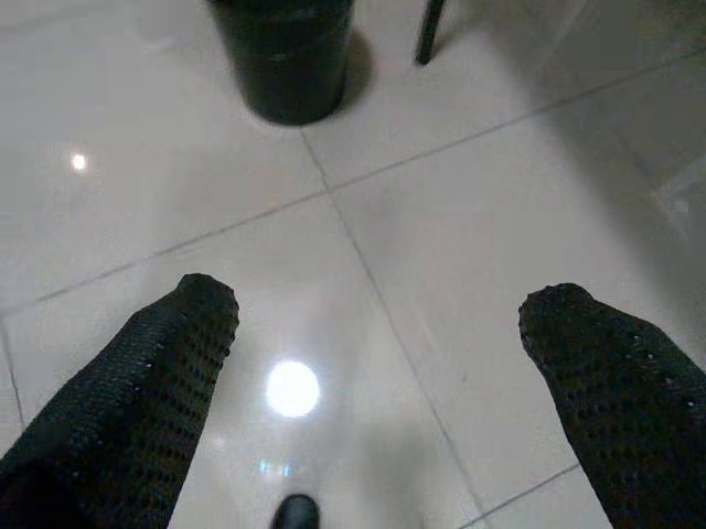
Please tell me the depth of point (672,158) as seen from the camera. Tell me briefly.
Along the camera's viewing axis, point (672,158) is 83.1 centimetres out.

Please tell me the depth of point (429,262) as seen from the camera. Tell me briefly.
Along the camera's viewing axis, point (429,262) is 72.1 centimetres out.

Please tell me the depth of point (608,495) as seen from the camera. Tell me briefly.
Along the camera's viewing axis, point (608,495) is 7.4 centimetres out.

